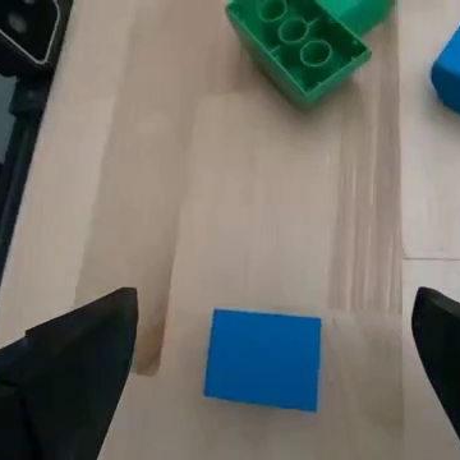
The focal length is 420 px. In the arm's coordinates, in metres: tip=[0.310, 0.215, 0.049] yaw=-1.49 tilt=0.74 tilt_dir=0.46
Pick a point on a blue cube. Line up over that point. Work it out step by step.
Blue cube: pixel (265, 362)
Spot straight below the gripper: (302, 316)
Offset right in the picture ≈ -0.013 m
Offset up in the picture ≈ -0.014 m
Picture right, in the arm's axes = (cos(yaw), sin(yaw)) = (cos(-1.49), sin(-1.49)) = (0.081, -0.997)
Picture up, in the arm's axes = (-sin(yaw), cos(yaw)) = (0.997, 0.081)
Move = offset right × picture right + offset up × picture up = -0.013 × (0.081, -0.997) + (-0.014) × (0.997, 0.081) = (-0.015, 0.012) m
New position = tip + move = (0.310, 0.215) + (-0.015, 0.012) = (0.295, 0.227) m
Distance to move = √((-0.015)² + 0.012²) = 0.019 m
Already lined up (within 0.02 m)? 0.019 < 0.02, so yes
